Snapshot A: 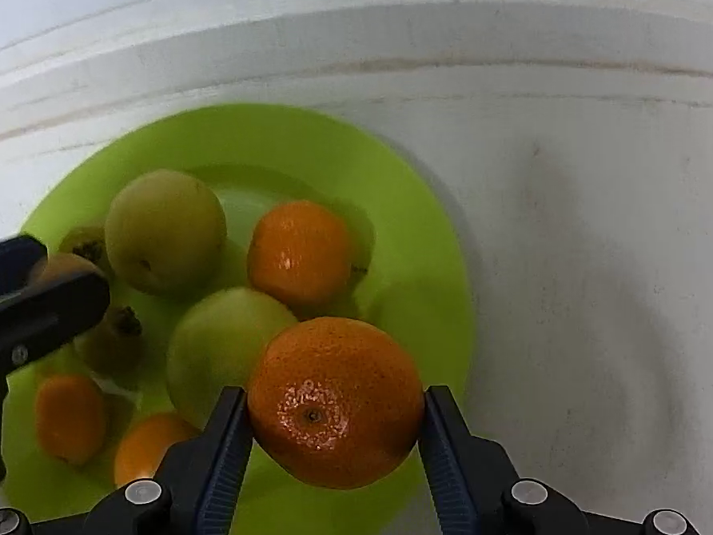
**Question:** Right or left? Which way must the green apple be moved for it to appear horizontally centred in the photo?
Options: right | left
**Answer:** right

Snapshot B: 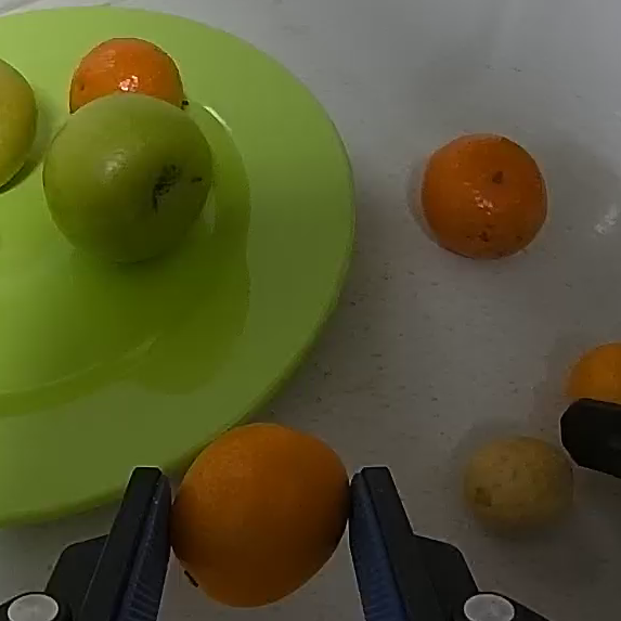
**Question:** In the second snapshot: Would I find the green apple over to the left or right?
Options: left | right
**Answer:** left

